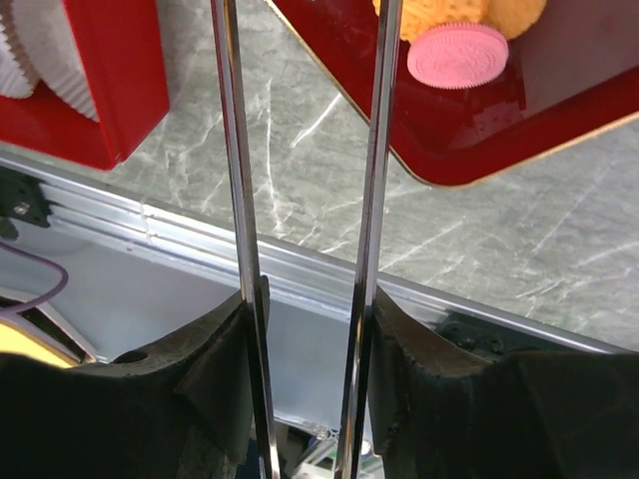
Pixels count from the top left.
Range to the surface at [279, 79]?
I'd say 233 mm.

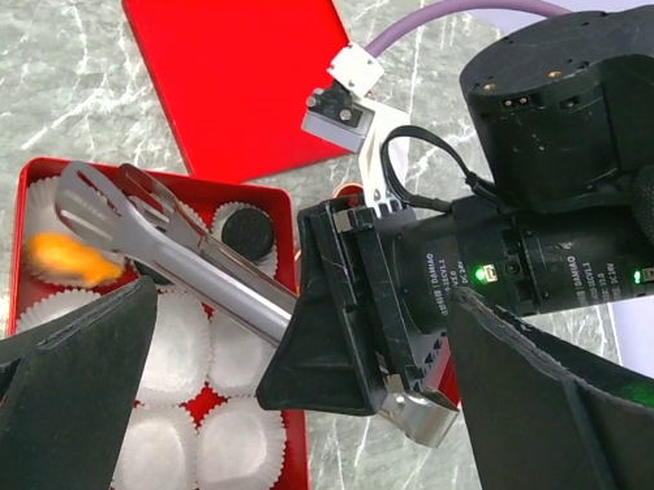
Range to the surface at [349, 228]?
I'd say 229 mm.

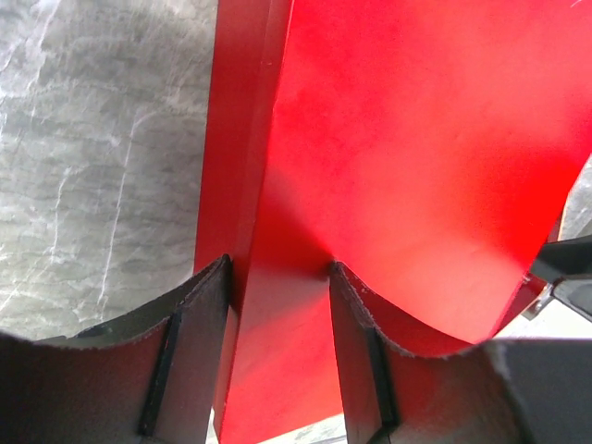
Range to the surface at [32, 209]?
I'd say 146 mm.

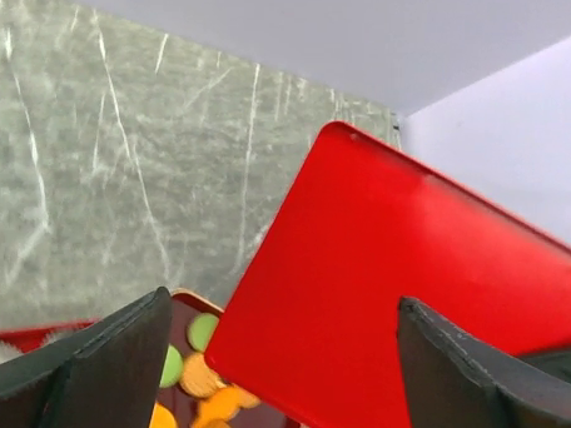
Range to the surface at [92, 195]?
I'd say 524 mm.

